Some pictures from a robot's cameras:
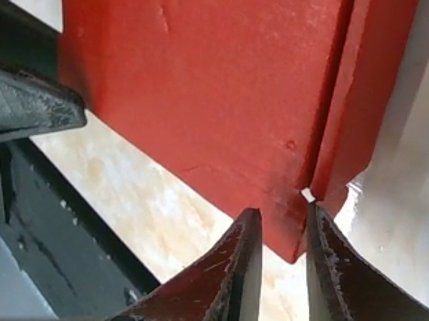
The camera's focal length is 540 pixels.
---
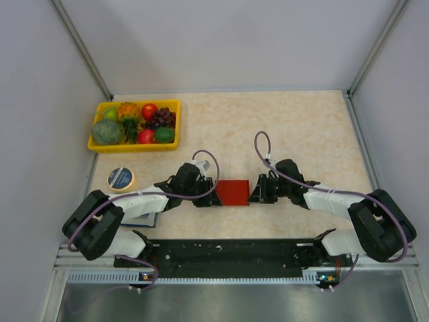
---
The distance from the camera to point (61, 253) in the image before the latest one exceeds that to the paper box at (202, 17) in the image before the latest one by 9.5 inches.
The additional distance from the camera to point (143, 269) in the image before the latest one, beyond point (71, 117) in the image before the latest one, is 4.2 inches.
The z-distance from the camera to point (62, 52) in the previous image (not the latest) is 8.4 inches.
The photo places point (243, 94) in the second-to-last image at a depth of 5.7 inches.
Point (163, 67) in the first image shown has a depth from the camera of 6.6 inches.
